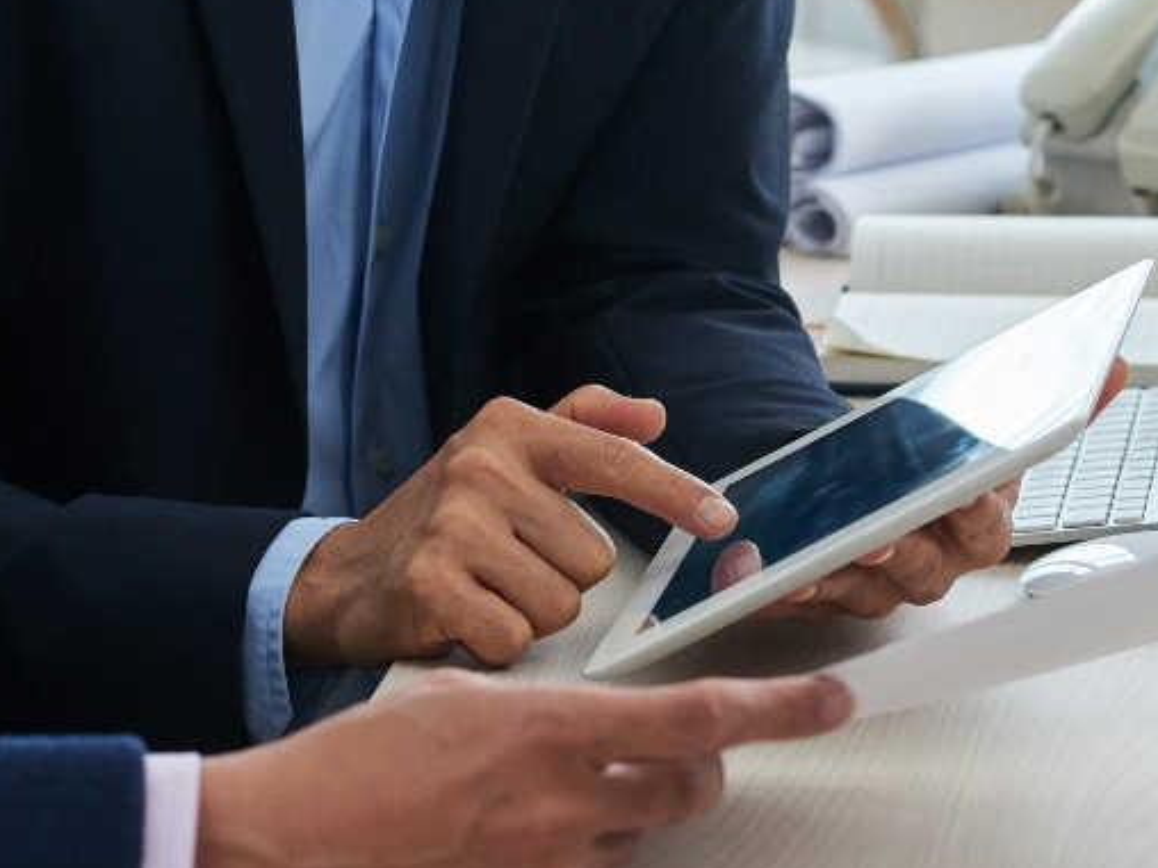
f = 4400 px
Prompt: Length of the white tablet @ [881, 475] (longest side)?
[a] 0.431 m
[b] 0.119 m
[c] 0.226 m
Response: c

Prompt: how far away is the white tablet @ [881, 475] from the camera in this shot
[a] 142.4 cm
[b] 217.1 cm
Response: a

